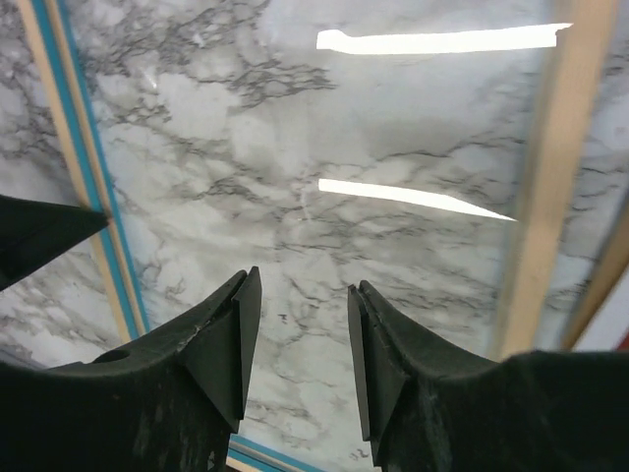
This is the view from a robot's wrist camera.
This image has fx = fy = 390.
1. Estimate the camera's range to pixel x=415, y=439.
Options: 1.2 in | 2.5 in
2.5 in
2. Estimate the camera's range to pixel x=213, y=137.
Options: 10.0 in | 33.4 in | 18.3 in
10.0 in
3. Estimate the camera's range to pixel x=498, y=21.
Options: 6.6 in | 13.2 in
6.6 in
4. Estimate the camera's range to pixel x=88, y=230.
Options: 52.3 in | 11.9 in | 5.7 in | 25.0 in
11.9 in
5. Estimate the camera's range to pixel x=291, y=22.
Options: 2.5 in | 8.0 in | 4.4 in
8.0 in
6. Estimate the camera's range to pixel x=438, y=216.
Options: 4.8 in | 8.4 in | 14.6 in | 25.4 in
8.4 in
7. Give me the range from the camera to pixel x=411, y=83.
Options: 7.5 in | 1.6 in | 3.4 in
7.5 in
